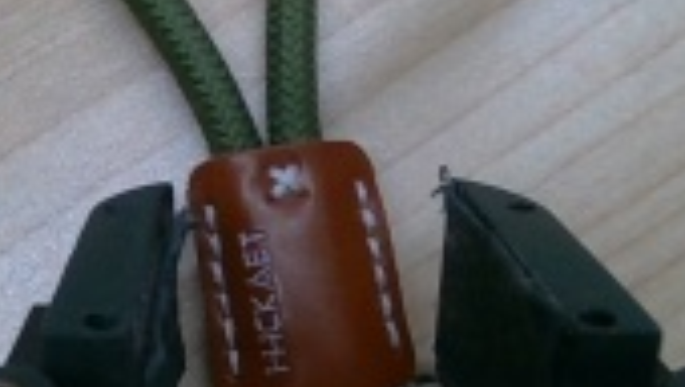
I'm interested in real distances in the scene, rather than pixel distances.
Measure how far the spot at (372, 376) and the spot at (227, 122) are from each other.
About 1.7 inches.
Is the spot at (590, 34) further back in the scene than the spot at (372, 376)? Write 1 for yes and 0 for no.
1
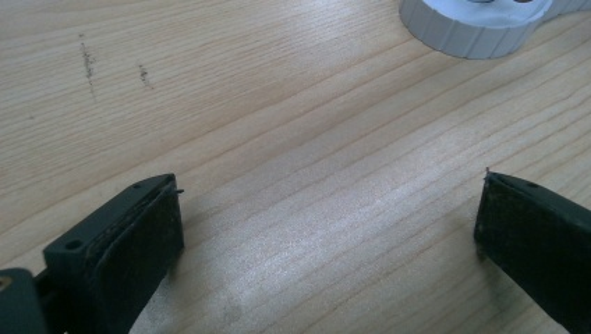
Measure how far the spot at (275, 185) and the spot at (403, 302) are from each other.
About 2.1 inches.
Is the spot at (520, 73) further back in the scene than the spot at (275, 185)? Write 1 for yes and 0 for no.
1
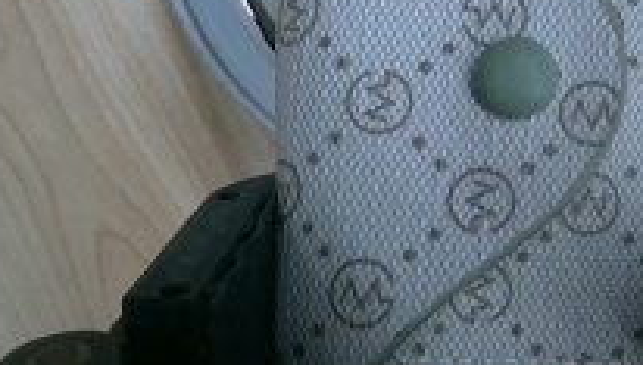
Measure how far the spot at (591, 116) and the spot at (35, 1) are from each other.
About 6.2 inches.
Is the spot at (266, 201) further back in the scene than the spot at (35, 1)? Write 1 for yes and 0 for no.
0
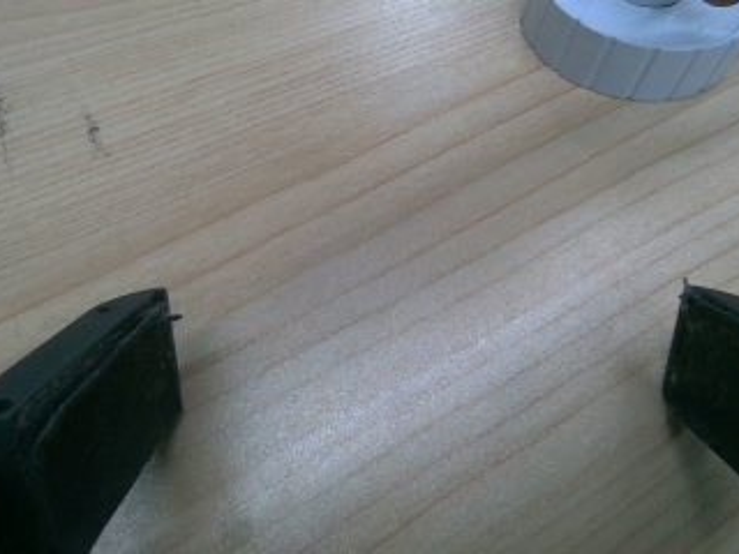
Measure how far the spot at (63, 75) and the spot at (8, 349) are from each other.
About 3.1 inches.
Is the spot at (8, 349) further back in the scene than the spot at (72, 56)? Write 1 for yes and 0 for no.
0
